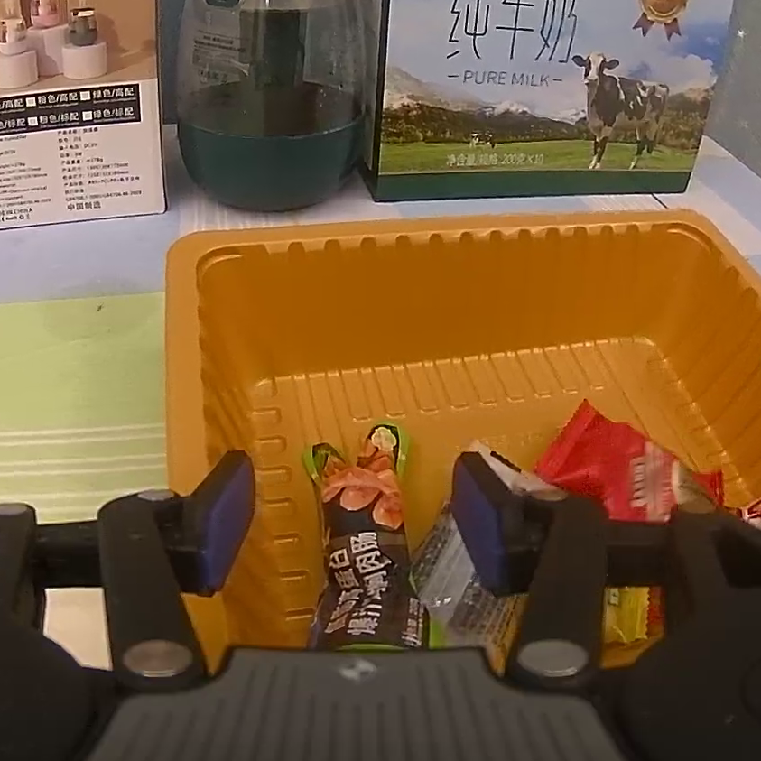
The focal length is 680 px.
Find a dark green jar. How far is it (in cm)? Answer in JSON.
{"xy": [272, 38], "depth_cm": 36.7}
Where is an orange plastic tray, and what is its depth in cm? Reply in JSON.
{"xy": [472, 328], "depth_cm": 31.5}
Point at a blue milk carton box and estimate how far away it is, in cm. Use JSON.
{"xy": [537, 54], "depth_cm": 41.6}
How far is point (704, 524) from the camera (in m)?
0.085
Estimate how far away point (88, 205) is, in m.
0.409
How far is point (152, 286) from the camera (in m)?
0.362
